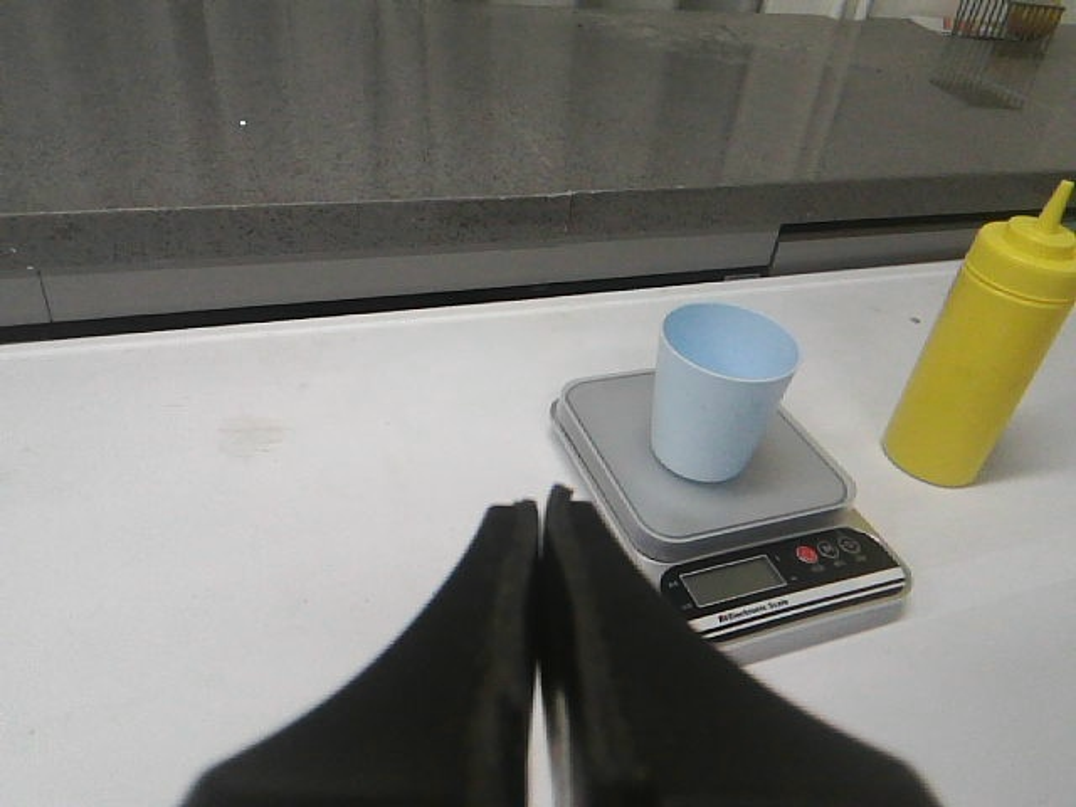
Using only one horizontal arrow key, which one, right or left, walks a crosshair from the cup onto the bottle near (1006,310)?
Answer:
right
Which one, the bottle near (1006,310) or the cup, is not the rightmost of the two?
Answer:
the cup
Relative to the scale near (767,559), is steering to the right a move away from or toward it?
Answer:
toward
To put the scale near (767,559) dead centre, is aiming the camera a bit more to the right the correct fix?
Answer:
yes
